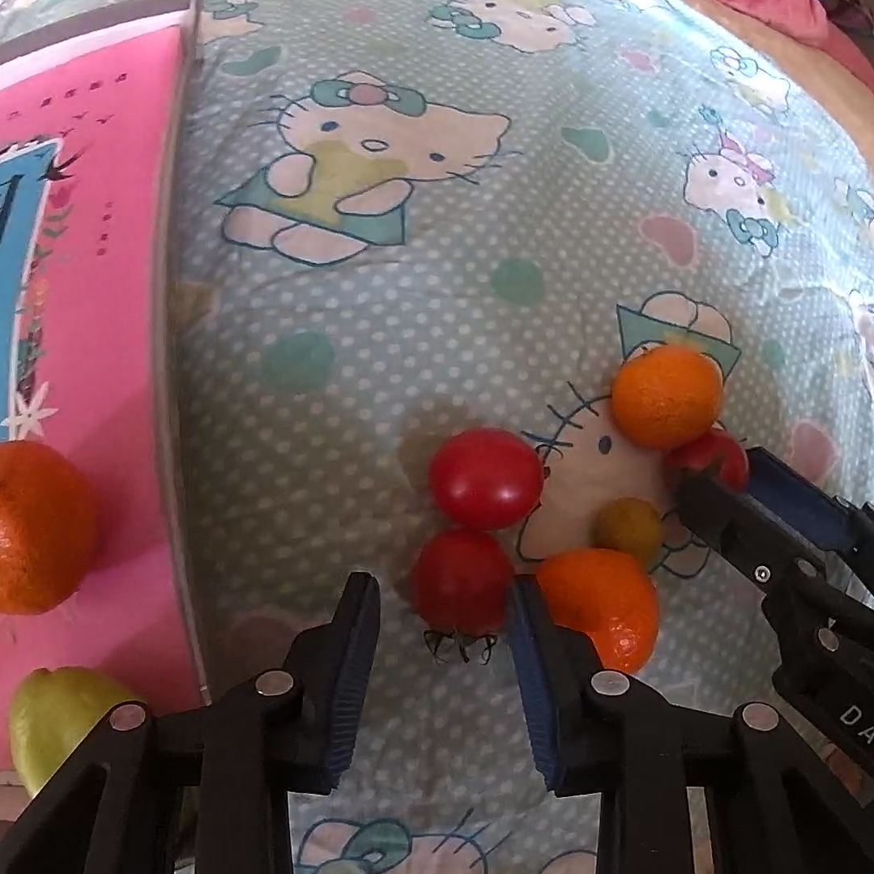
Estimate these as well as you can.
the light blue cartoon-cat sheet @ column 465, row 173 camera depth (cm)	17.1
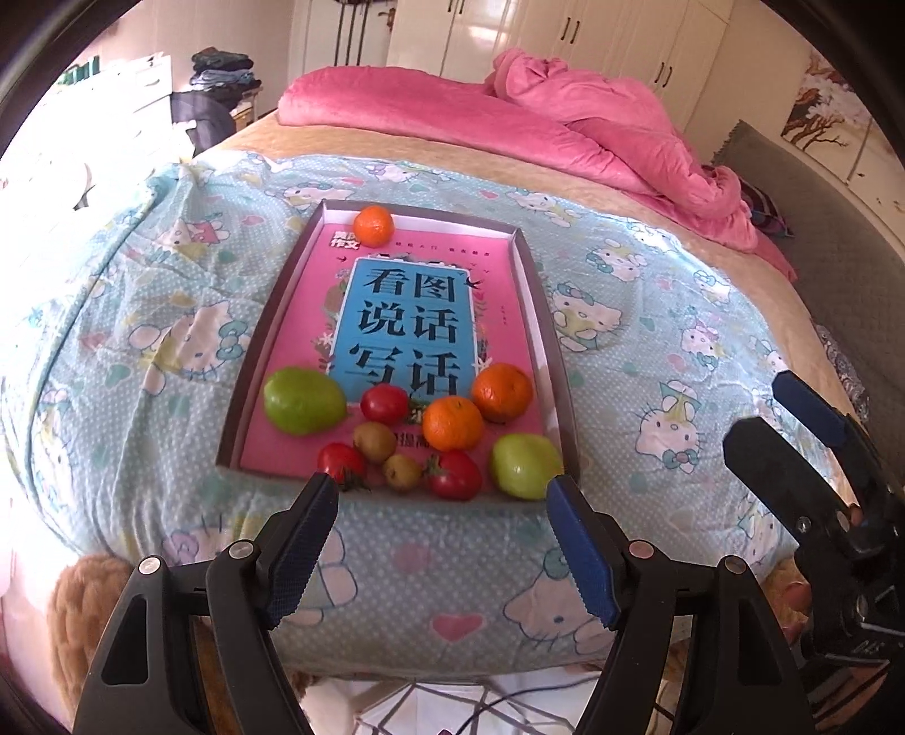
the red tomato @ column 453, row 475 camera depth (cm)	19.4
